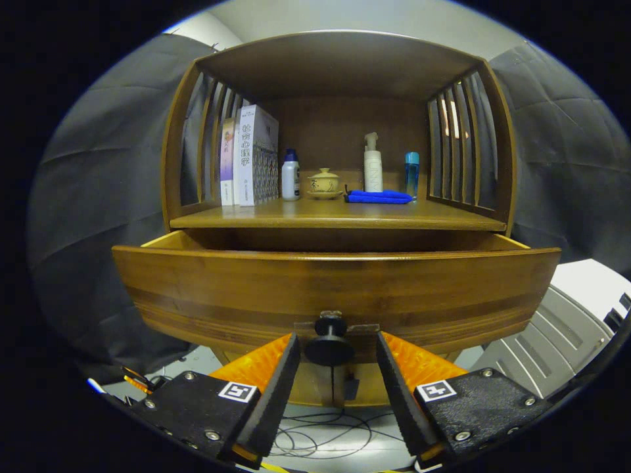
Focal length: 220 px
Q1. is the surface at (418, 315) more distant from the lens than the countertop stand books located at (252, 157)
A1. no

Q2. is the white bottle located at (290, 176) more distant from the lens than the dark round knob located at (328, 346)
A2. yes

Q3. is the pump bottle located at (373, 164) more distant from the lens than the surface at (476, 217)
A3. yes

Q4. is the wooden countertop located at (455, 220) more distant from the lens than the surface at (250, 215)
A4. no

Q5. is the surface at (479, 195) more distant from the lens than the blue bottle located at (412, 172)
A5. no

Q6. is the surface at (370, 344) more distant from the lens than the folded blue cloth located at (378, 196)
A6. no

